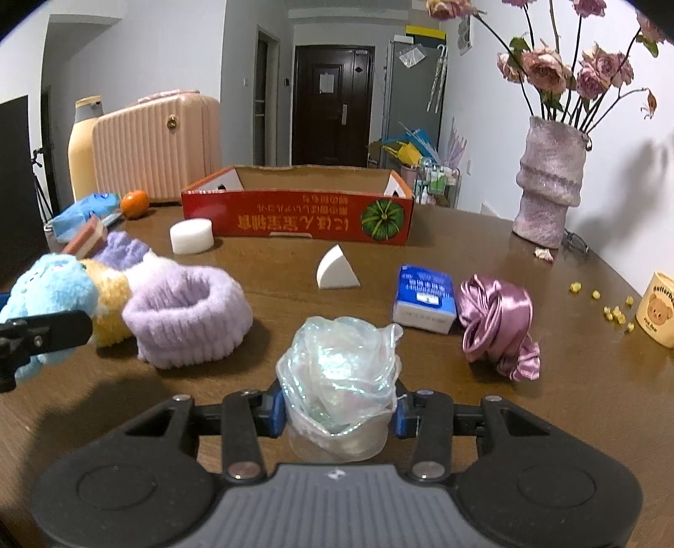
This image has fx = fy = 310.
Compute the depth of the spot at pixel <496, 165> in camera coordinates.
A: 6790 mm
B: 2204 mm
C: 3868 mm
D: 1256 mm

D

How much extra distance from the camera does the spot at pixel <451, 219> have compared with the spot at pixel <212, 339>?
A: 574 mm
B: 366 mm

B

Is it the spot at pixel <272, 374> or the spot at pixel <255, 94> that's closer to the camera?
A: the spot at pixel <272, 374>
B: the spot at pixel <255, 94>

A

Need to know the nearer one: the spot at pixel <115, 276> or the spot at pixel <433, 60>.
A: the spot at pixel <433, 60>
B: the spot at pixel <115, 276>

B

